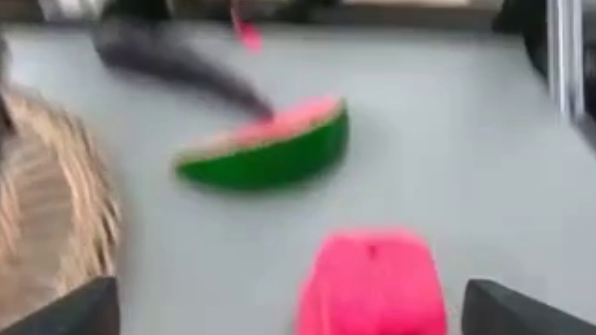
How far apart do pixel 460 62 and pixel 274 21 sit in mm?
170

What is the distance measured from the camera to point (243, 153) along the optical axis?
0.383 m

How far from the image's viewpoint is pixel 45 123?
413 millimetres

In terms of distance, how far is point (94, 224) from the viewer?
34.6 cm

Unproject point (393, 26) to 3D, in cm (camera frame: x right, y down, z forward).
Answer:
(8.7, -13.0, 58.0)

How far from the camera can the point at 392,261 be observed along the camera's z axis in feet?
0.905

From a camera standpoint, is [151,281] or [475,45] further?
[475,45]

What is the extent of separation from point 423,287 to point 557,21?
0.360 metres

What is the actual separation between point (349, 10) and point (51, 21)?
27.5 cm

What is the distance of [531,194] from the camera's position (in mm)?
427

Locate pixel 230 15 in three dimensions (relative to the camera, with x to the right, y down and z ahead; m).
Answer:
(-0.063, -0.138, 0.555)

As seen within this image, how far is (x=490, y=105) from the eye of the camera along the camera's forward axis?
0.508 metres

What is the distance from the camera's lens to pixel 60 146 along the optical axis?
0.398 meters

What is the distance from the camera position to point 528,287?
1.176 feet

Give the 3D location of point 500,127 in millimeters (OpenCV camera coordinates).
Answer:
(155, -30, 486)

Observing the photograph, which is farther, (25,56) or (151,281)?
(25,56)

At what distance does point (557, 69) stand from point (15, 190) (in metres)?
0.437

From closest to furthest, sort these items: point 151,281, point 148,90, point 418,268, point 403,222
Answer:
1. point 418,268
2. point 151,281
3. point 403,222
4. point 148,90

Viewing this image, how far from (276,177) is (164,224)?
80 millimetres

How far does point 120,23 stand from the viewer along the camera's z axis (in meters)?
0.532

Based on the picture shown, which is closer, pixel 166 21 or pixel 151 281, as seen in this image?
pixel 151 281

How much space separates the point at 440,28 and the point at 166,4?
0.839 ft

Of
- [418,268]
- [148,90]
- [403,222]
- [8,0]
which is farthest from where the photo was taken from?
[8,0]
